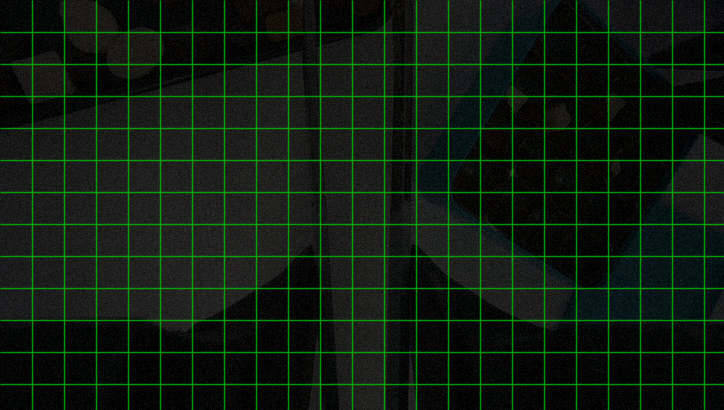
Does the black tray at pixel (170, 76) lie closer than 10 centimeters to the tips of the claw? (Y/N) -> N
